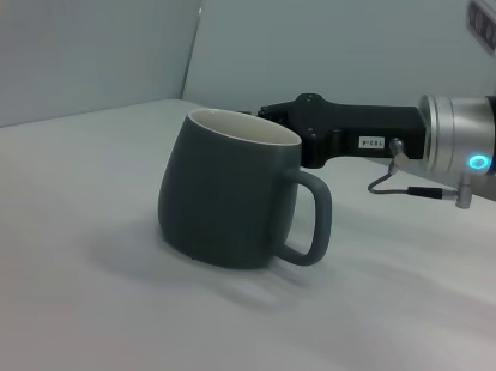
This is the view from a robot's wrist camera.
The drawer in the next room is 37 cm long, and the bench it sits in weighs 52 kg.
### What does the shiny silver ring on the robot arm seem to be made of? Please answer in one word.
Metal

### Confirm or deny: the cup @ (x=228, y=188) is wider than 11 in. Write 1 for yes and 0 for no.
0

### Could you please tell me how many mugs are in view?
There is one mug.

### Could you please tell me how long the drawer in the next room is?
37 cm

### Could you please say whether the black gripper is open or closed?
Hard to tell; its fingers are mostly hidden.

